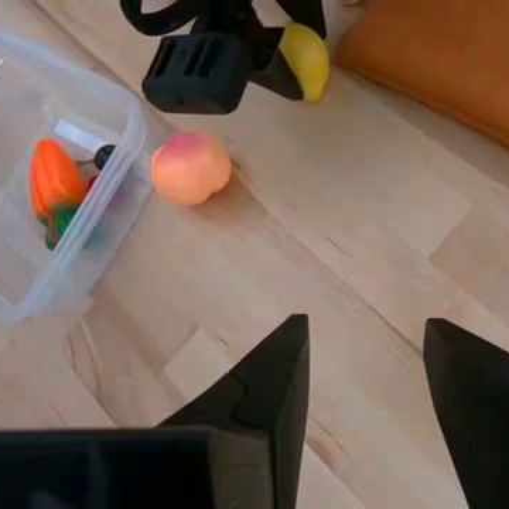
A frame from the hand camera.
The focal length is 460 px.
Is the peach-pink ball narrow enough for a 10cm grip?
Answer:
yep
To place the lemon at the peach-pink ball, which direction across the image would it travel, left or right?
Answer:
left
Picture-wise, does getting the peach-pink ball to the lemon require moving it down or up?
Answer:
up
